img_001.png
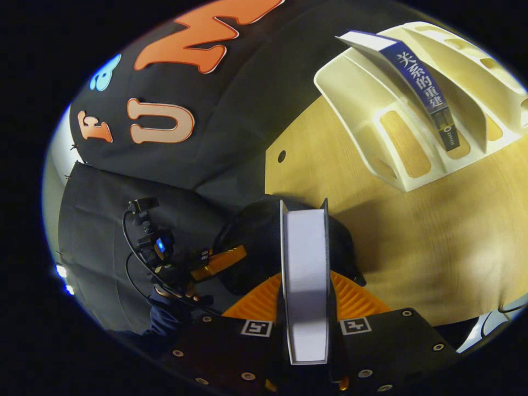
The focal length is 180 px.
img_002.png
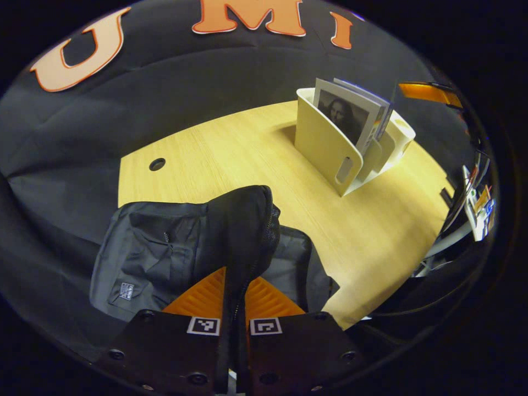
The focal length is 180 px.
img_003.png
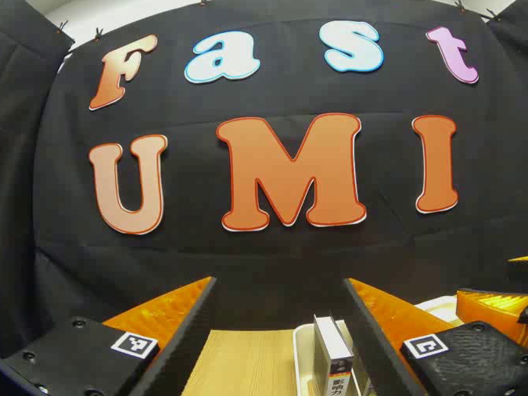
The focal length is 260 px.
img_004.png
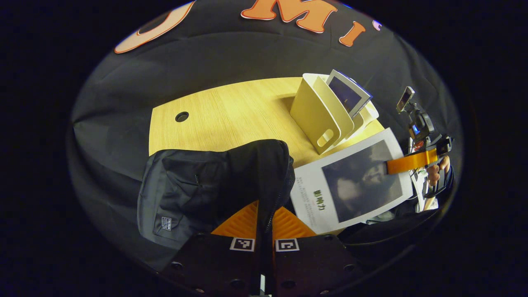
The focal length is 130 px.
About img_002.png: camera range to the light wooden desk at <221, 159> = 17.7 in
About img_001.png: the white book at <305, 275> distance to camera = 4.6 in
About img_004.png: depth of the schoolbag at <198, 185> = 10.7 in
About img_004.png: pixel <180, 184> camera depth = 10.4 in
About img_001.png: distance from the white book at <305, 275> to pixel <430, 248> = 8.9 in
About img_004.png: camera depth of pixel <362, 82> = 25.1 in
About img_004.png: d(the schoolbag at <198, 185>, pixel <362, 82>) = 46.0 in
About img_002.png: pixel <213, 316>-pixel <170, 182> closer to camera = Pixel <213, 316>
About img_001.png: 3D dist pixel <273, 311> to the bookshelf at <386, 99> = 16.9 in
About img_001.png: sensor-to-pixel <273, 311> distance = 3.2 in
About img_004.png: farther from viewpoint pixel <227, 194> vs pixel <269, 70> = Pixel <269, 70>
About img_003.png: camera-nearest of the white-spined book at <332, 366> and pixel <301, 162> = The white-spined book at <332, 366>
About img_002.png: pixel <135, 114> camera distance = 14.5 in
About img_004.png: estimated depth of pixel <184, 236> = 7.8 in
